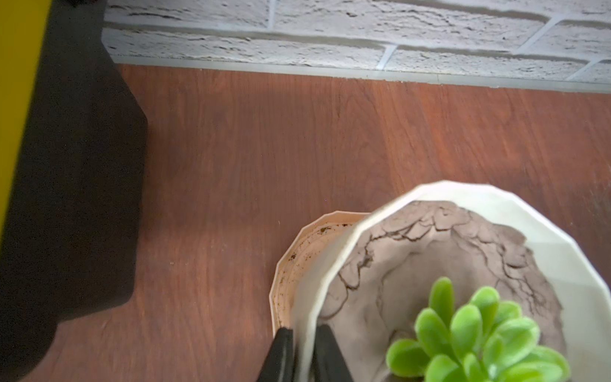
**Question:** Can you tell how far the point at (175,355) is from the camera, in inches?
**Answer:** 7.0 in

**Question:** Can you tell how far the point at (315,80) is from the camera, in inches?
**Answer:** 10.9 in

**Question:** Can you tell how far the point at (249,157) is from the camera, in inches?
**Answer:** 9.3 in

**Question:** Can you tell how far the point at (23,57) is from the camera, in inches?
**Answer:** 3.2 in

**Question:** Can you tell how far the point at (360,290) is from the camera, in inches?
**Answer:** 4.4 in

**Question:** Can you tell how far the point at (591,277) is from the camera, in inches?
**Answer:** 4.3 in

